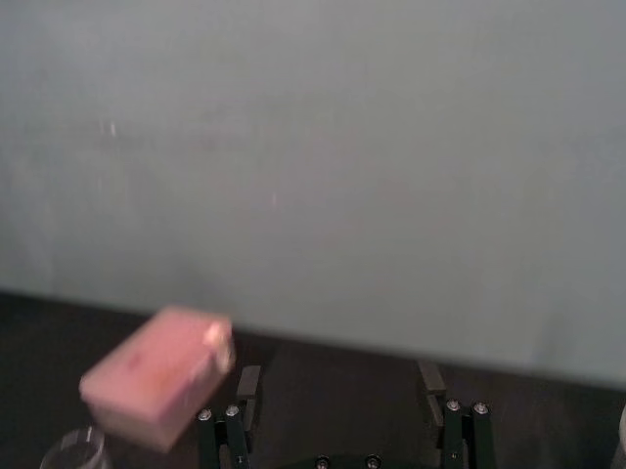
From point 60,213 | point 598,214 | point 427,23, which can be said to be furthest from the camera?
point 60,213

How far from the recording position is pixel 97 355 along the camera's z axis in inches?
17.35

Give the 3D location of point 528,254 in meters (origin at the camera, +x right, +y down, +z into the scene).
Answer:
(0.327, 0.021, 0.592)

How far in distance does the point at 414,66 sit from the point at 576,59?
19.4 cm

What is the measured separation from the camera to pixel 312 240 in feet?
2.317

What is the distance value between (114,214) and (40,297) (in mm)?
304

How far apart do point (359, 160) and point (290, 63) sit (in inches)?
7.06

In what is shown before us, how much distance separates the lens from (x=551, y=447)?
29.6 cm

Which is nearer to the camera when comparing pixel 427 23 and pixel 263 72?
pixel 427 23

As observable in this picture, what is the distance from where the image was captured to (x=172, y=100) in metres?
0.664

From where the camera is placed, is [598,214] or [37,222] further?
[37,222]

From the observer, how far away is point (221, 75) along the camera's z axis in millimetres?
618

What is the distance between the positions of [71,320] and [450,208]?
561 millimetres

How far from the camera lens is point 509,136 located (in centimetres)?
52.7

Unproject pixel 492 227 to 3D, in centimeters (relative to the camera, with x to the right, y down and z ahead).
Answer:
(27.0, -2.1, 59.1)

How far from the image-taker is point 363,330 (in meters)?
0.767

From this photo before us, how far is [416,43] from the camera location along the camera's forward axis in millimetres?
513

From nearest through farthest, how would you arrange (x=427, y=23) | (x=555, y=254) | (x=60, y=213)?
(x=427, y=23), (x=555, y=254), (x=60, y=213)

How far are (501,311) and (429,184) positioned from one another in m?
0.256

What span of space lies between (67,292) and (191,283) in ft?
1.414

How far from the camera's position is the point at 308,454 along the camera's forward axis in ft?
1.010

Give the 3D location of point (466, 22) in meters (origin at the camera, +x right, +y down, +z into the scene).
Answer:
(0.190, -0.277, 0.485)
